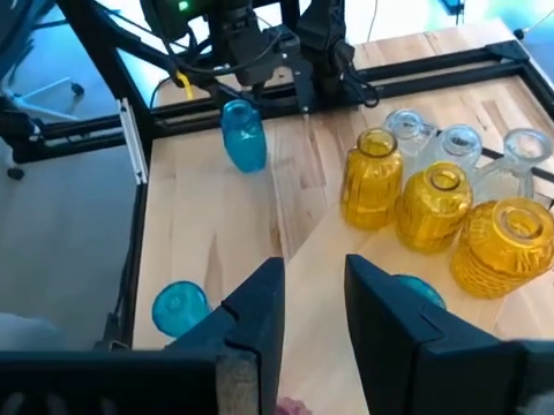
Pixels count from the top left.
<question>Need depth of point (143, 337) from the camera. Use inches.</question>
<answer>20.9 inches</answer>
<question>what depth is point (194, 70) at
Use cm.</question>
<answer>46.0 centimetres</answer>
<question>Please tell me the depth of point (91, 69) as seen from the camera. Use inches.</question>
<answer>94.9 inches</answer>
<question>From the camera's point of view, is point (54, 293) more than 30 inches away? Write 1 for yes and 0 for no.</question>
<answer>1</answer>
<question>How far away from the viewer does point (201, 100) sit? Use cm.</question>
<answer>76.5 centimetres</answer>
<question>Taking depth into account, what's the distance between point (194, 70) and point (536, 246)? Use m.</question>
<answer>0.399 metres</answer>
